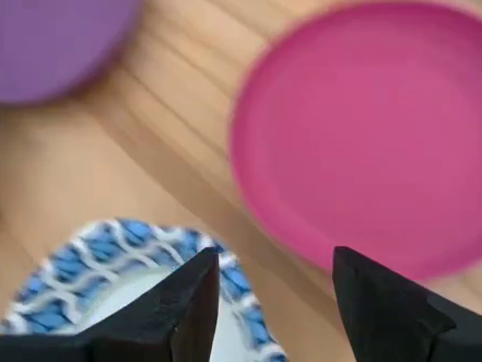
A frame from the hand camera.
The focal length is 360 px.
Measure how far the magenta plate seen at (396, 127) is from the gripper's fingertips.
18.0 cm

